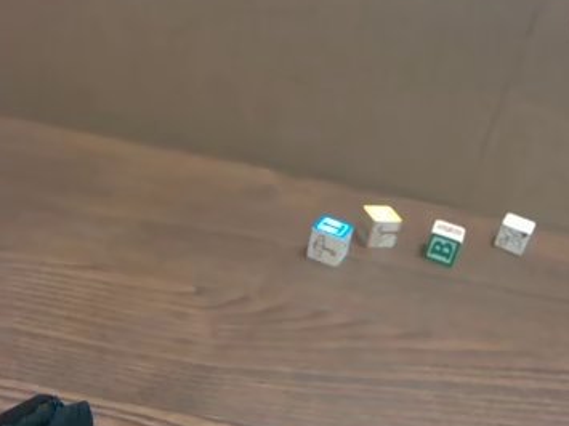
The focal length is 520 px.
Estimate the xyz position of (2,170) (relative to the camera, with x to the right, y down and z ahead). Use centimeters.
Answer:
(-27.2, -4.0, 52.6)

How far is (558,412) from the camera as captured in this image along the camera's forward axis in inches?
13.26

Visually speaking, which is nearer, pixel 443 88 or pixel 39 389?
pixel 39 389

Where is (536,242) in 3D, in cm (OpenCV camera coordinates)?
(28.6, 3.3, 56.9)

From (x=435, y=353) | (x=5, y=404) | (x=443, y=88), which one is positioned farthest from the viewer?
(x=443, y=88)

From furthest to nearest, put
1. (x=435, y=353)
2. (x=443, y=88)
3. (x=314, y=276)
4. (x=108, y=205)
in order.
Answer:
(x=443, y=88) → (x=108, y=205) → (x=314, y=276) → (x=435, y=353)

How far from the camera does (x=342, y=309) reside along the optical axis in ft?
1.333

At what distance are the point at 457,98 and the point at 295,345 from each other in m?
0.356

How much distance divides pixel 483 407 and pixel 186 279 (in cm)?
23.7

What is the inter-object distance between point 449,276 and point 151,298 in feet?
0.877

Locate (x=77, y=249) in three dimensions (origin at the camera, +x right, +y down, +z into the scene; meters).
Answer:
(-0.165, 0.029, 0.428)

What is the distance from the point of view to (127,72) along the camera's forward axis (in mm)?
636

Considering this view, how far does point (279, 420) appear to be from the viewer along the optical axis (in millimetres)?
301

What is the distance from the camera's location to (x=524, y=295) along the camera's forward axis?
0.464 meters

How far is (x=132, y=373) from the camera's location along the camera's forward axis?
0.318 m

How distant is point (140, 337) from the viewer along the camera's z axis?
347 mm

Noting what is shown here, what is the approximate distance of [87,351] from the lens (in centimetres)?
32.9

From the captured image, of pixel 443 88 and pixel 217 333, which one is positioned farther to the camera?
pixel 443 88

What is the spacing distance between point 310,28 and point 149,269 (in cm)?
31.9

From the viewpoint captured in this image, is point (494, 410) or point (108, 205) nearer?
point (494, 410)

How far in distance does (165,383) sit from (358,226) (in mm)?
284

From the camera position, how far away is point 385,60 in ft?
1.873
